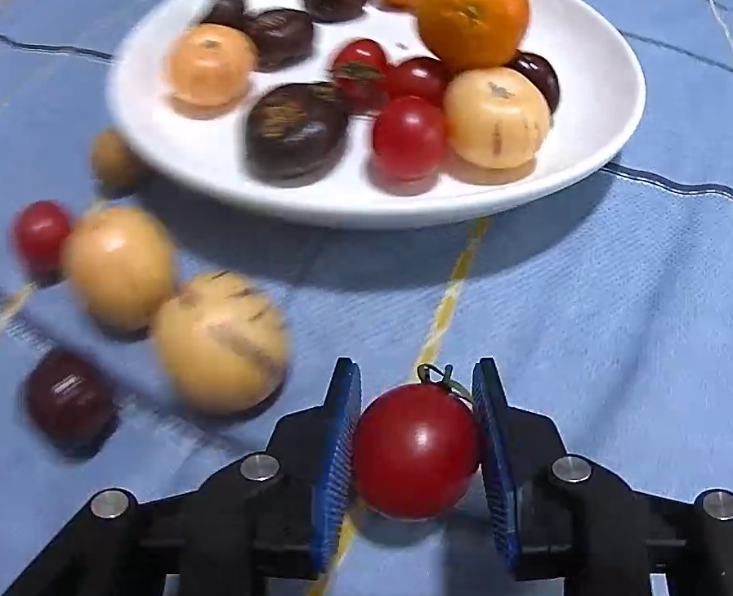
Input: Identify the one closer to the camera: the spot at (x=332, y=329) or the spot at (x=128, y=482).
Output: The spot at (x=128, y=482).
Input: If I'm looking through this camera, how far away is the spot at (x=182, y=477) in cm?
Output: 13.6 cm.
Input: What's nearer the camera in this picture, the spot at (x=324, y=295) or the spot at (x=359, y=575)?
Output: The spot at (x=359, y=575).
